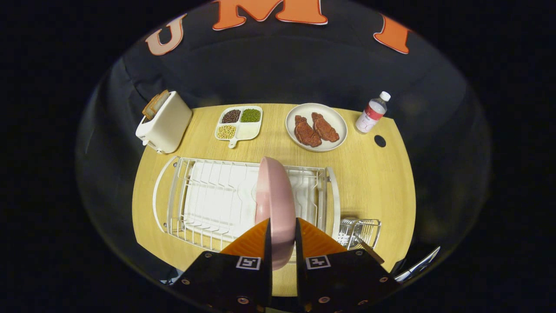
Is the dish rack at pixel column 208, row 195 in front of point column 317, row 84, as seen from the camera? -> Yep
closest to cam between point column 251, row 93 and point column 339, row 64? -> In this photo, of point column 251, row 93 and point column 339, row 64, the one closer to the camera is point column 339, row 64.
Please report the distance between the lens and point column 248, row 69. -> Seen from the camera, point column 248, row 69 lies at a depth of 387 millimeters.
